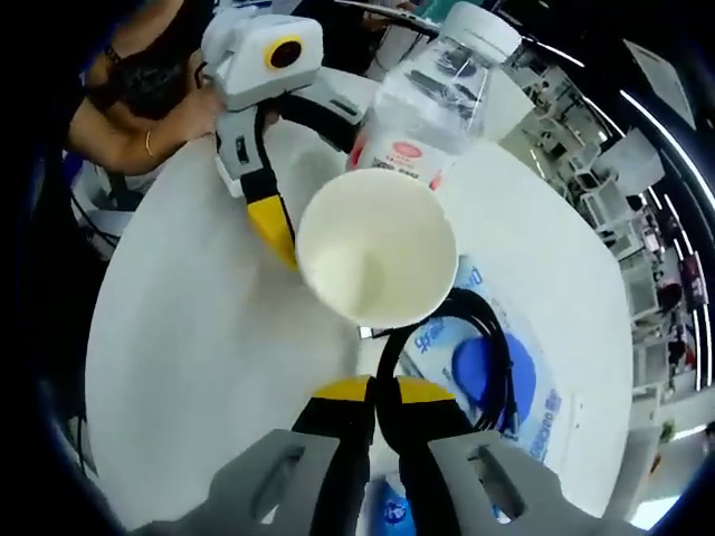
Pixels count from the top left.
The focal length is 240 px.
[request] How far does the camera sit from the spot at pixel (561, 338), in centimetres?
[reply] Looks like 25.9 centimetres.
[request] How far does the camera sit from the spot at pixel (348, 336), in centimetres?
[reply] Looks like 16.6 centimetres.
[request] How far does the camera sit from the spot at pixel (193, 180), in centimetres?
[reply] Looks like 15.8 centimetres.
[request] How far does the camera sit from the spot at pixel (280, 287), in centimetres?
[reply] Looks like 16.0 centimetres.
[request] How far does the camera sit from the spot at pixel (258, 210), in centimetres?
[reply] Looks like 12.0 centimetres.
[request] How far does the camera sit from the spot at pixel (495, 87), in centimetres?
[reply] Looks like 114.9 centimetres.
